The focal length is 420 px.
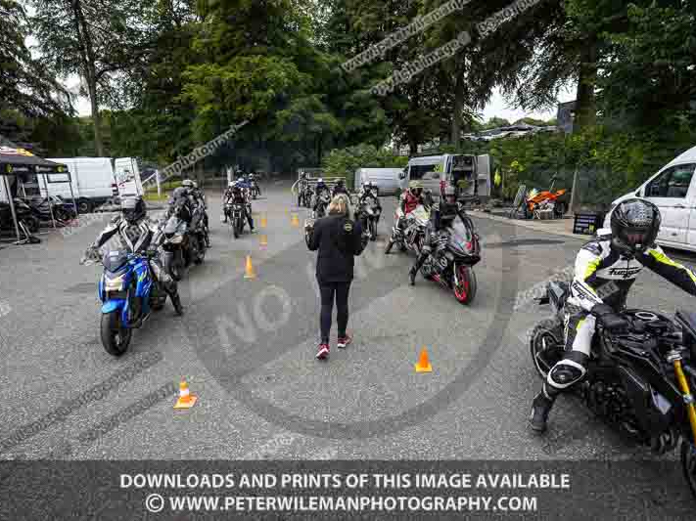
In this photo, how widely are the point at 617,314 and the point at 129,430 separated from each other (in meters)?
3.63

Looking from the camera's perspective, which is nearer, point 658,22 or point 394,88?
point 658,22

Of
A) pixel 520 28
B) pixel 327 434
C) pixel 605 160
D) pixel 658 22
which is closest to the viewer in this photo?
pixel 327 434

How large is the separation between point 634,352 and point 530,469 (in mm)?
1013

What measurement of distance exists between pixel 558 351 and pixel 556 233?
9966 millimetres

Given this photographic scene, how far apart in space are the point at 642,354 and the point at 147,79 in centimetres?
3976

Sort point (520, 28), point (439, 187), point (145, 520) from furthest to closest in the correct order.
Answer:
point (520, 28)
point (439, 187)
point (145, 520)

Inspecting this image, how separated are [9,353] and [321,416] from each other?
12.6ft

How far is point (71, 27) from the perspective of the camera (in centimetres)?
2935

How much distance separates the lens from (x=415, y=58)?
34.7m

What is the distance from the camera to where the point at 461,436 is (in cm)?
319

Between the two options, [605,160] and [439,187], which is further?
[439,187]

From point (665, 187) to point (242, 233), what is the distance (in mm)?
10776

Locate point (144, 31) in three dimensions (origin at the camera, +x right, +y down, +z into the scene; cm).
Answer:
(-1658, -1867, 3437)

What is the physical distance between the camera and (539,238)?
11.9 metres

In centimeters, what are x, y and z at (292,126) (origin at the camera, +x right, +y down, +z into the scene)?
(-424, -1020, 3213)

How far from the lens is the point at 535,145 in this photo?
19.3 meters

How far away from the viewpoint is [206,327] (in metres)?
5.48

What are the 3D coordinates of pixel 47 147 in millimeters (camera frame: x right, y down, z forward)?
(-19808, -7492, 27776)

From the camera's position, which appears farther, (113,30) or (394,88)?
(394,88)

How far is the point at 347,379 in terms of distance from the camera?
407cm

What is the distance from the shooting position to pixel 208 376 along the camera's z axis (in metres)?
4.16

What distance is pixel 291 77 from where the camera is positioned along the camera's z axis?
31.7m
